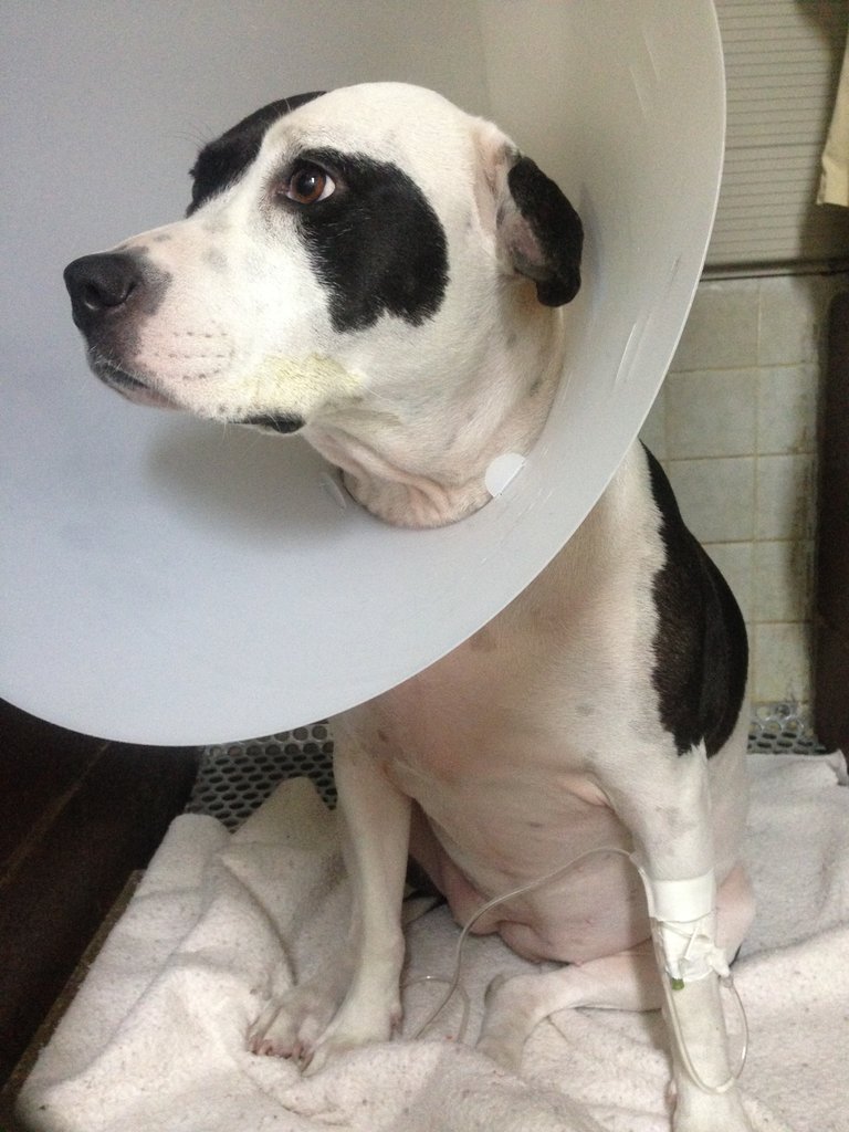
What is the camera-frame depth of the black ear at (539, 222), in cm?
57.5
